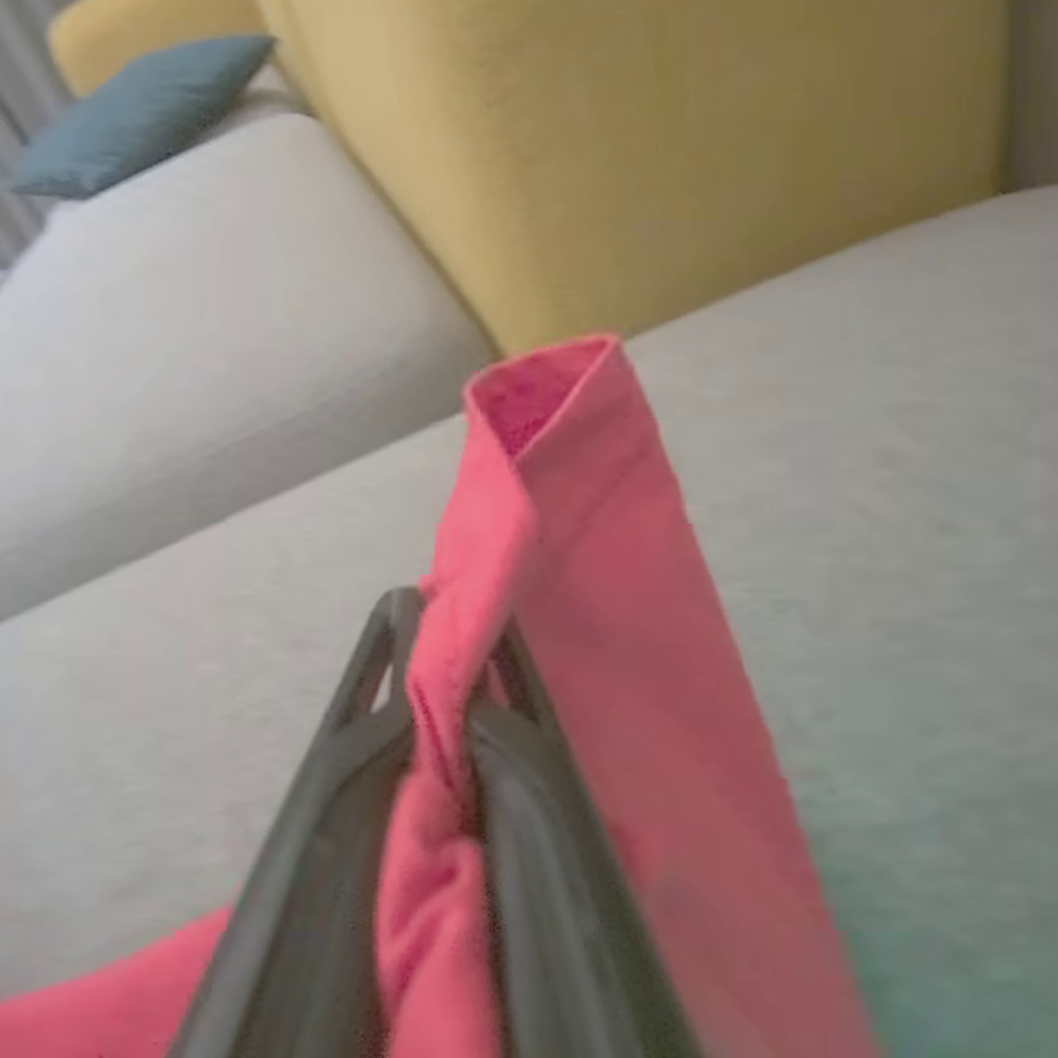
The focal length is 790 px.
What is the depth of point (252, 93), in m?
1.63
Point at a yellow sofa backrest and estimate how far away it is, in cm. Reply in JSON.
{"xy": [645, 97], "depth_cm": 38.5}
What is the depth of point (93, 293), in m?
0.79
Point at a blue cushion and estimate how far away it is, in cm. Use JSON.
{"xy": [156, 105], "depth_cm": 139.4}
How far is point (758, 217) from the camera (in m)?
0.43
